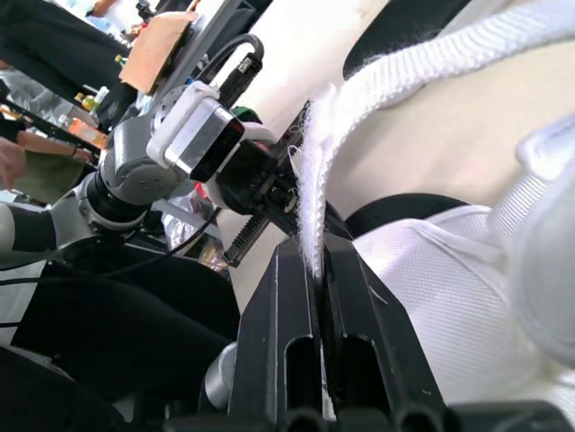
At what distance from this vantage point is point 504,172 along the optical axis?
0.19 m

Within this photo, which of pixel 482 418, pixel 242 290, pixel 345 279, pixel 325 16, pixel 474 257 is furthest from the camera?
pixel 325 16

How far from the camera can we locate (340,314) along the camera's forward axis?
0.215ft

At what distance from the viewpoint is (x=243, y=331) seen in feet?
0.21

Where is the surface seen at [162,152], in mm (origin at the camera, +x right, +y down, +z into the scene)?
(-68, -36, 186)

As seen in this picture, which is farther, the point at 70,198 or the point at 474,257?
the point at 70,198

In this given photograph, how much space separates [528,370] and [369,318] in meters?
0.11

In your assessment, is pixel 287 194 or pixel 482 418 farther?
pixel 287 194

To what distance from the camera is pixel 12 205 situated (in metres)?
0.31

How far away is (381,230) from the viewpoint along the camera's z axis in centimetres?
21.6

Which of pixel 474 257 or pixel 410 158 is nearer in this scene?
pixel 474 257

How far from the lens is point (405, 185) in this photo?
0.766 feet

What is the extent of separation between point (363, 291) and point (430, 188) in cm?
16.9

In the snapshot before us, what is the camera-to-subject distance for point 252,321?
67mm

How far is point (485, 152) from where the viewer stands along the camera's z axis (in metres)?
0.20

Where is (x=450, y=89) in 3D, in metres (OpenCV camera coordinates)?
(0.113, -0.091, 0.243)

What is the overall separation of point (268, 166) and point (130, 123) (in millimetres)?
146

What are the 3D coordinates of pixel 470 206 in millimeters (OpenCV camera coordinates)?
(96, -7, 186)

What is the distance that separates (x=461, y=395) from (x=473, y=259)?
0.194 ft

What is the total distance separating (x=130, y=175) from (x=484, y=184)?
252mm

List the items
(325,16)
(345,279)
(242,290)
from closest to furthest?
(345,279), (242,290), (325,16)

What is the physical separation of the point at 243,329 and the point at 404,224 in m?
0.16

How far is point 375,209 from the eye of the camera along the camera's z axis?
235 millimetres
